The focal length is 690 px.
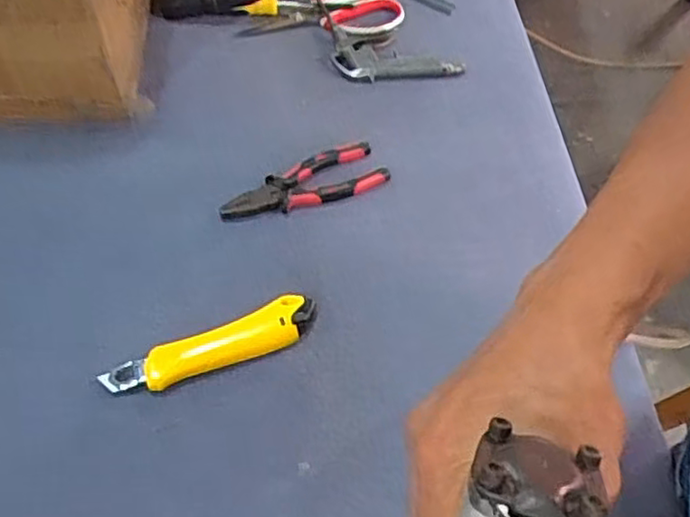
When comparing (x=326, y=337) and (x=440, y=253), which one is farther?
(x=440, y=253)

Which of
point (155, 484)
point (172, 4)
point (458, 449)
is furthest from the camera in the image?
point (172, 4)

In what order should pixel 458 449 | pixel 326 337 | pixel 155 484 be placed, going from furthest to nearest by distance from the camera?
pixel 326 337, pixel 155 484, pixel 458 449

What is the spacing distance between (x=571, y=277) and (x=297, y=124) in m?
0.437

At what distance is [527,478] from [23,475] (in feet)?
1.294

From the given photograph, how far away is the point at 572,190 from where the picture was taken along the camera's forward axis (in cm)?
65.6

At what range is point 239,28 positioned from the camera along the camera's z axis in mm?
753

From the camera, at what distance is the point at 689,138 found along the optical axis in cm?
30.3

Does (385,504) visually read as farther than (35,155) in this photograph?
No

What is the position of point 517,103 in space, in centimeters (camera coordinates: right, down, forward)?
(18.3, -16.4, 72.4)

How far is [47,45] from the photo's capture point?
587 millimetres

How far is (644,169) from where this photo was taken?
0.306 metres

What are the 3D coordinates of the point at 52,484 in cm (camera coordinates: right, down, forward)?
(-20.2, 15.6, 47.9)

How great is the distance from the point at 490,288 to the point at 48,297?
366mm

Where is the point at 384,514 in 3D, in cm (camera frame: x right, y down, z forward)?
(2.8, 17.7, 47.5)

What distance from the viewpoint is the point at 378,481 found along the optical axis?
1.600 ft

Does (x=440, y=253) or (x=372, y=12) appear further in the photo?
(x=372, y=12)

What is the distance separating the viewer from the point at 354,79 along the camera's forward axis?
2.355 ft

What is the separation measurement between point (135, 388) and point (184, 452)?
0.063 m

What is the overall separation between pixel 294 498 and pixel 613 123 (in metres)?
1.600

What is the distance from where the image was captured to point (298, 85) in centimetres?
70.9

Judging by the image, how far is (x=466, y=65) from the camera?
2.419ft

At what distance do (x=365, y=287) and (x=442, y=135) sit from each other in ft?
0.651
